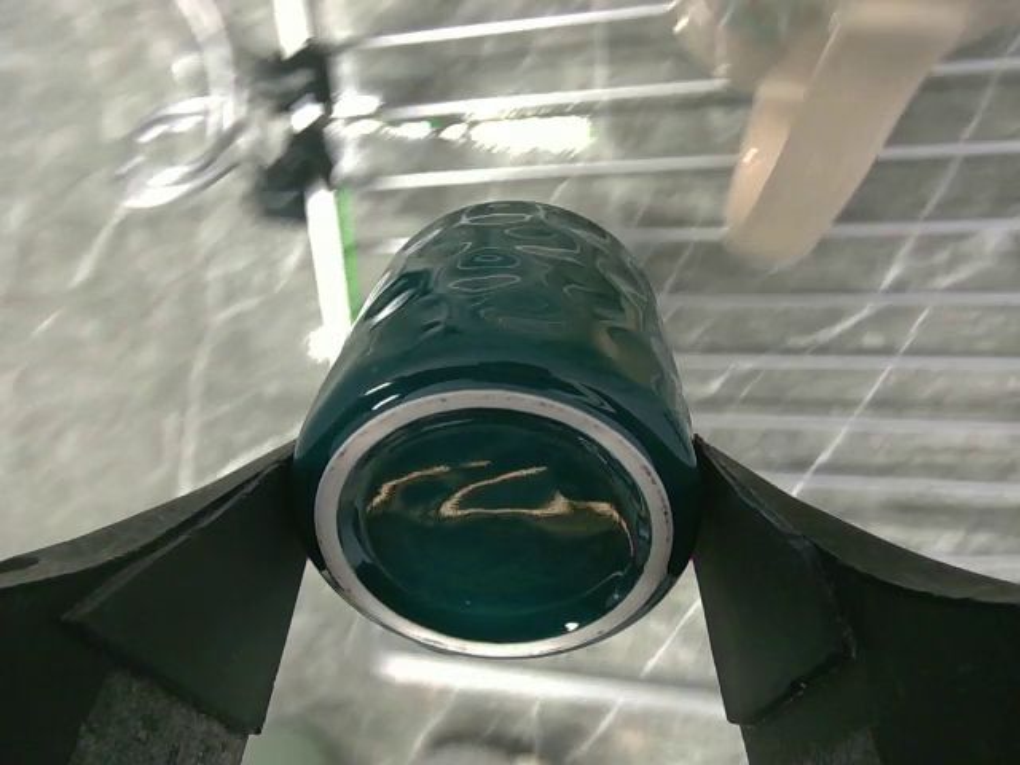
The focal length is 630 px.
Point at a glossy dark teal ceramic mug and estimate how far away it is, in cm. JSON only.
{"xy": [498, 474], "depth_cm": 10.9}
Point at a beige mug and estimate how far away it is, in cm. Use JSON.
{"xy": [834, 70], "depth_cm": 11.0}
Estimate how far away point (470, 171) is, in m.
0.270
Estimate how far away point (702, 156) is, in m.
0.249
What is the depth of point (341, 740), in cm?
40.9
